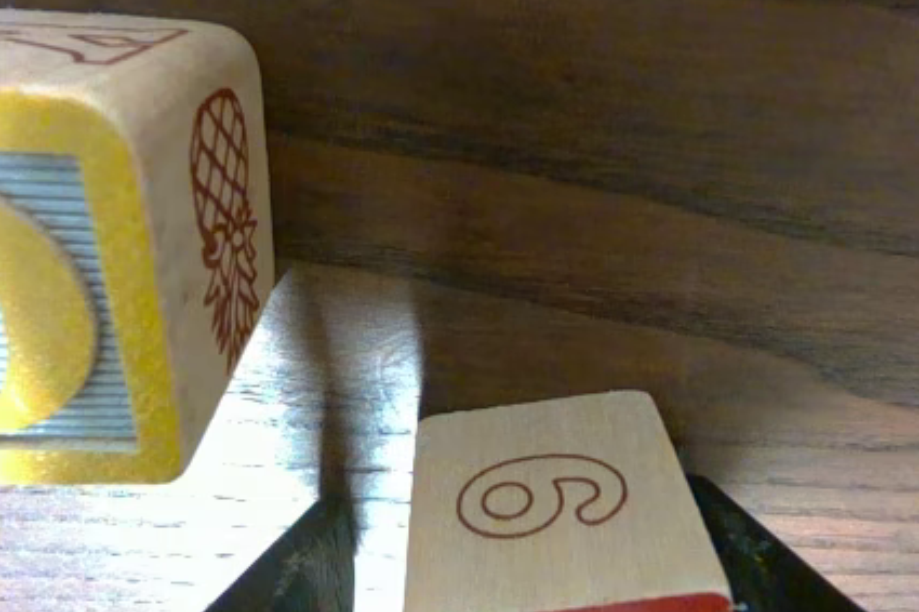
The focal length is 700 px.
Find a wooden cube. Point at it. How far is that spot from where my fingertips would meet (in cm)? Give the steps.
Where the fingertips would meet: pixel (491, 548), depth ~ 9.5 cm
Wooden cube: pixel (569, 589), depth ~ 6.3 cm
Forward = object depth - fingertip depth = 6.3 - 9.5 = -3.2 cm
Right of the fingertips ~ 0.7 cm
Down from the fingertips ~ -0.8 cm
Total distance = sqrt(forward**2 + right**2 + down**2) = sqrt((-3.2)**2 + 0.7**2 + (-0.8)**2) = 3.4 cm
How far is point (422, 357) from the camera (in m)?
0.084
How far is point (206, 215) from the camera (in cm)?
5.4
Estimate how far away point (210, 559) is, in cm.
9.8
